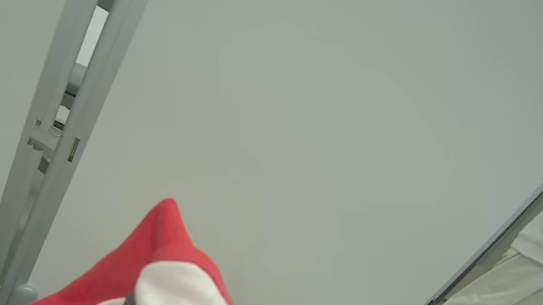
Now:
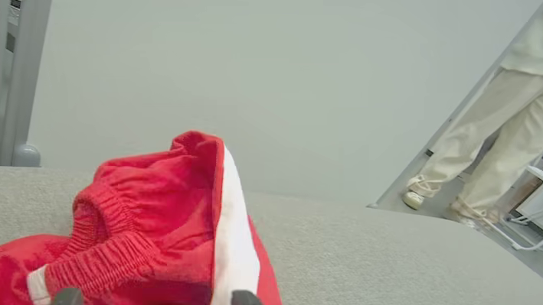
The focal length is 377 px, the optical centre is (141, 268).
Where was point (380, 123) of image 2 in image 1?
[365, 295]
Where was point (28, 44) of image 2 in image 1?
[47, 201]
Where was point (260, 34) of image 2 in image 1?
[254, 217]
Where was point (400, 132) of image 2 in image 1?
[386, 304]
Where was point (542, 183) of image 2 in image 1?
out of view
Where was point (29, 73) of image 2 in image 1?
[39, 227]
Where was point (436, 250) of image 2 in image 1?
out of view
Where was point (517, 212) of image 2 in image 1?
out of view
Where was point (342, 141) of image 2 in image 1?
out of view
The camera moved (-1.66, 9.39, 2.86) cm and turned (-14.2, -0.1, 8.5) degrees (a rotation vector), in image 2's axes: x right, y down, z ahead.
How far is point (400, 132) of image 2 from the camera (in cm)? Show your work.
In image 1: (386, 304)
Lens distortion: too large to triangulate
Estimated depth ≈ 86.1 cm
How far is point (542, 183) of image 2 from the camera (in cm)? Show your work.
In image 1: out of view, so can't triangulate
Estimated depth ≈ 254.0 cm
